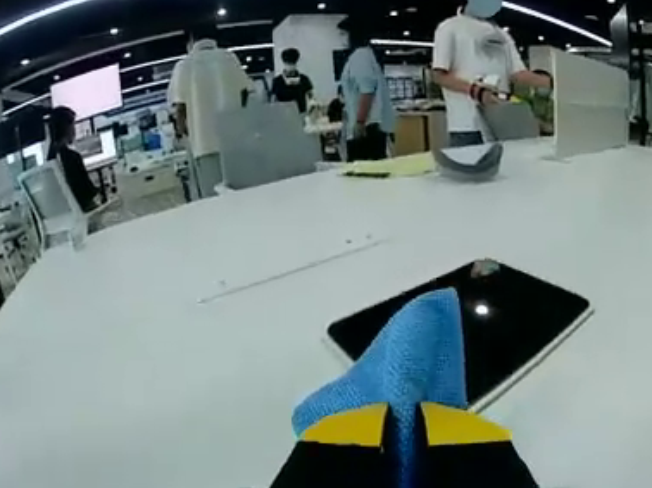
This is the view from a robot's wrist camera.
Query: How far back from the lens is point (x=523, y=188) (m)? Round it. Digits only.
Result: 0.7
Query: Give me the depth of point (x=97, y=104). Use m. Round it. Digits only.
Result: 2.2
Query: how much deeper in the frame is point (x=525, y=12) than point (x=480, y=375)
Use m. Round it. Digits only.
Result: 4.2
